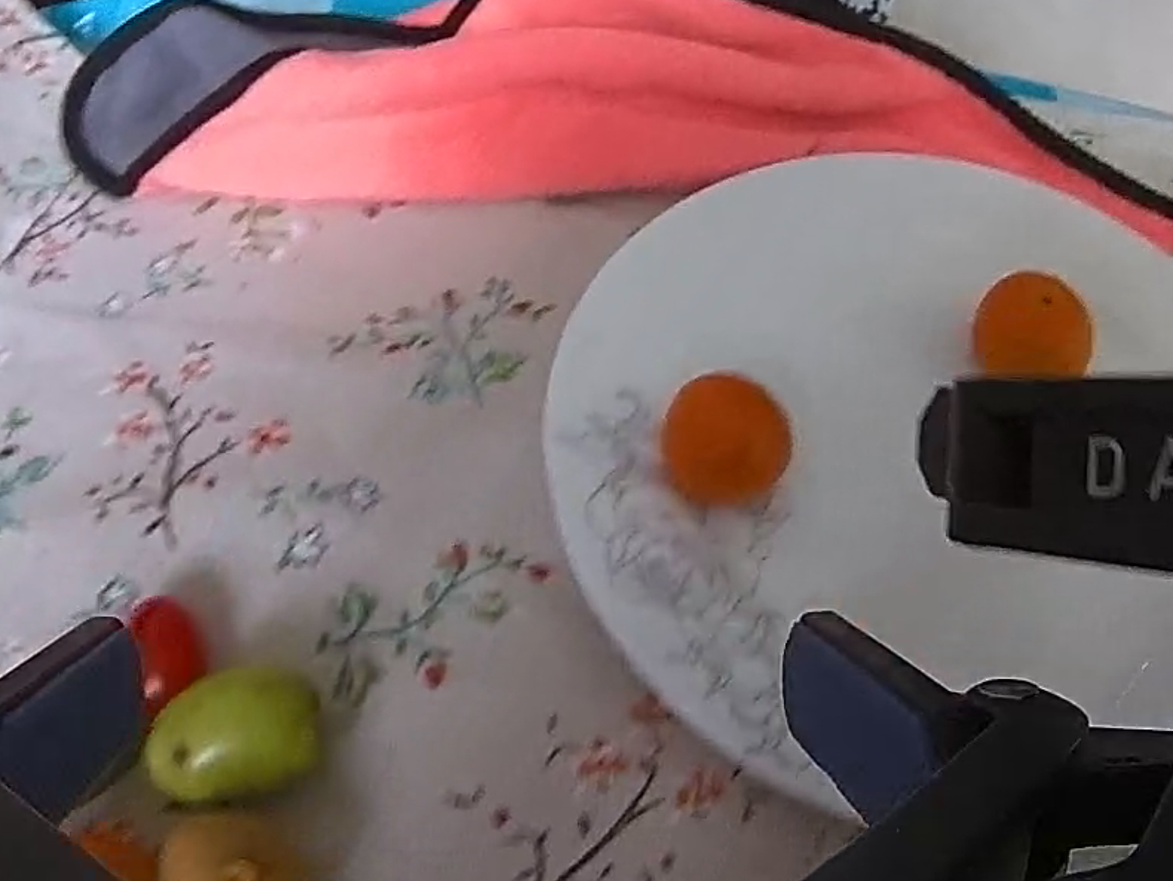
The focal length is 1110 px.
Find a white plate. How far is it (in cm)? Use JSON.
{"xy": [838, 278], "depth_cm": 29.8}
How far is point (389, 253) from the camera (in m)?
0.324
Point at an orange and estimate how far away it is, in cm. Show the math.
Position in the image: (723, 425)
Endpoints: (661, 439), (792, 439)
Size in pixels = 792 - 661 = 131 px
True size: about 3.0 cm
Depth = focal length * true size / size in pixels = 1110 * 3.0 / 131 = 25.4 cm
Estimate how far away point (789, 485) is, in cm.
25.8
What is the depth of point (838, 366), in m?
0.280
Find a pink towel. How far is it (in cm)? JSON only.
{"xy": [582, 70], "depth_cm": 32.7}
